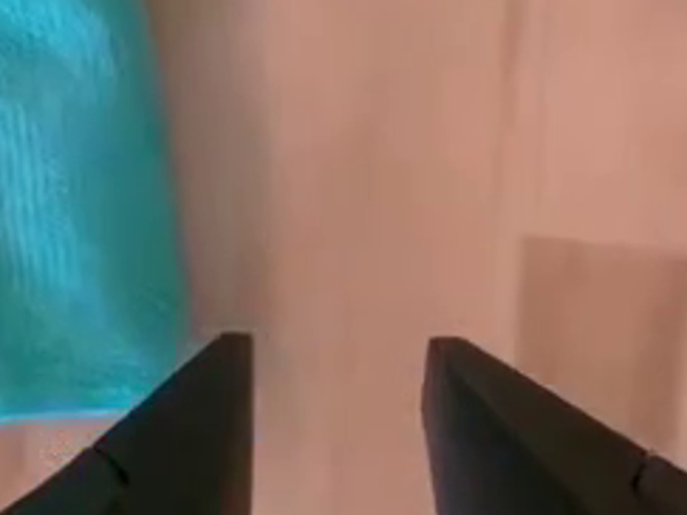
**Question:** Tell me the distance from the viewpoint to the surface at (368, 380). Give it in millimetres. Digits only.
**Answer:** 161

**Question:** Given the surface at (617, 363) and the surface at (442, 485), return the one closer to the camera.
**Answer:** surface at (442, 485)

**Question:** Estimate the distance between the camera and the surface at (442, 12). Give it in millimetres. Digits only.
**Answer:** 166

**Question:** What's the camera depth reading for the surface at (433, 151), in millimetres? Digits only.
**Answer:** 165

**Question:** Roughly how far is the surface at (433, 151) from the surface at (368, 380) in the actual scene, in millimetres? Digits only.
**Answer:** 42

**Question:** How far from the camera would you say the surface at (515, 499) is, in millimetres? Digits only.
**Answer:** 80

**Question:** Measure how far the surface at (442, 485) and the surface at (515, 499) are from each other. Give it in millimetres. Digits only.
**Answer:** 20

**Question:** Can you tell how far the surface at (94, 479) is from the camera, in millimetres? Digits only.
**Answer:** 69

